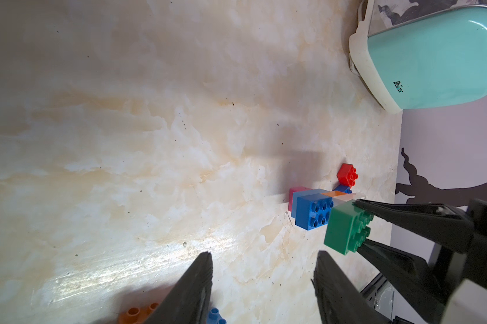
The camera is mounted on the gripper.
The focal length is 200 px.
**In the left-right direction, how far is the blue brick at 314,206 from the fingers?
[a] 0.06 m left [b] 0.06 m right**
b

**In the direction the gripper is pointing, how far off is the blue brick at 314,206?
[a] 0.07 m [b] 0.11 m**
b

